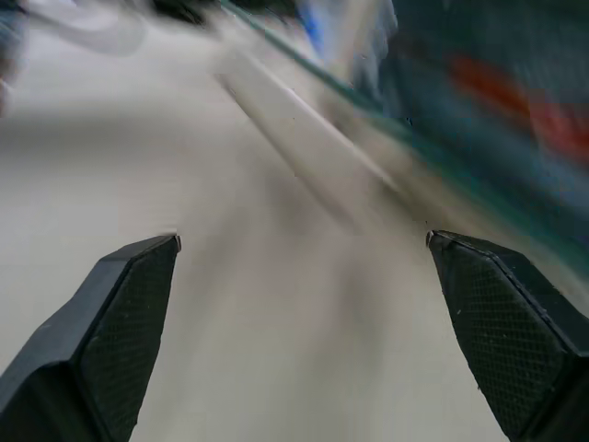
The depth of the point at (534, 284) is 2.6 in.
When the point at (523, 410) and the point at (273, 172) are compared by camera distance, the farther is the point at (273, 172).
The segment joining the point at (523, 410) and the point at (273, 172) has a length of 8.6 in.
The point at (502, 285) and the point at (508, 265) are 0.2 in apart.
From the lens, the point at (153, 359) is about 3.1 in away.
